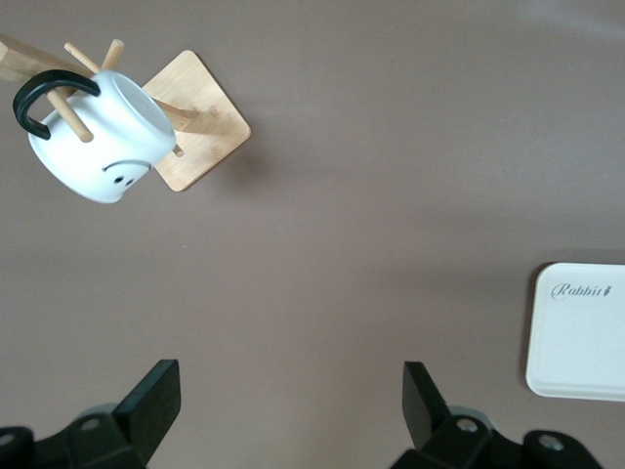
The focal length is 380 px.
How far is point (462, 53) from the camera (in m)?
0.554
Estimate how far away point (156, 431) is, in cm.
13.0
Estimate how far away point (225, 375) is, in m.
0.658
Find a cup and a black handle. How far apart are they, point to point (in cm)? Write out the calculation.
Cup: at (131, 129), depth ≈ 30.6 cm
Black handle: at (46, 80), depth ≈ 27.8 cm
Offset in the image plane ≈ 5.7 cm
Depth offset = 30.6 − 27.8 = 2.8 cm
Distance = √(offset in the image plane² + depth offset²) = √(5.7² + 2.8²) = 6.4 cm
